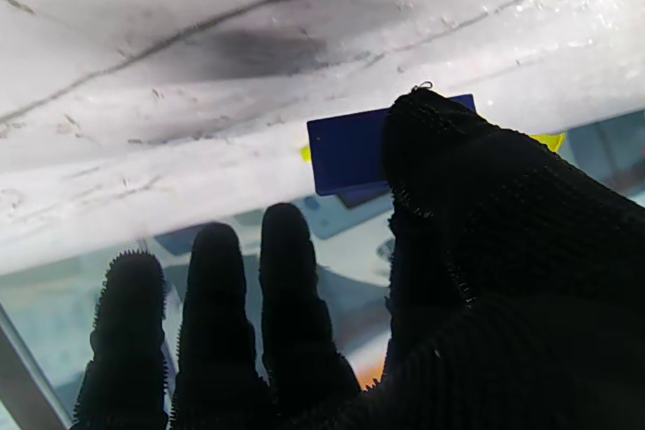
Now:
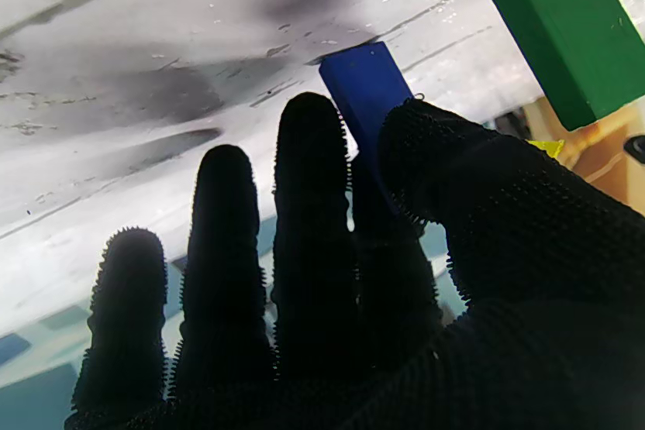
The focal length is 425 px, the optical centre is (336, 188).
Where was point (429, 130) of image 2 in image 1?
on the gripper
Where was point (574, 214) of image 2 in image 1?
on the gripper
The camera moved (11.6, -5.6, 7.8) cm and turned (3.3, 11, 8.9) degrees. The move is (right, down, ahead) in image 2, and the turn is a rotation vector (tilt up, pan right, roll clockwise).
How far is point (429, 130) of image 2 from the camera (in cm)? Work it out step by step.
Same point in image 1: it moves with the camera, so can't triangulate
Depth by eye ≈ 8.9 cm
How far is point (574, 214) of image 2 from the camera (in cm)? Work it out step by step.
Same point in image 1: it moves with the camera, so can't triangulate
Depth by eye ≈ 6.3 cm
